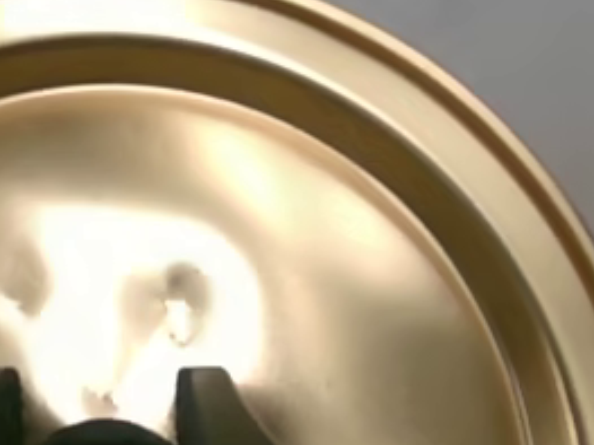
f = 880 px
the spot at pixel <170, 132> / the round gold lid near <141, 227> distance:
19 mm.
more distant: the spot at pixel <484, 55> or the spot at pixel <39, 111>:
The spot at pixel <484, 55>.
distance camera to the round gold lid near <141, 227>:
163 mm.
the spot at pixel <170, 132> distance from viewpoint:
167 mm.
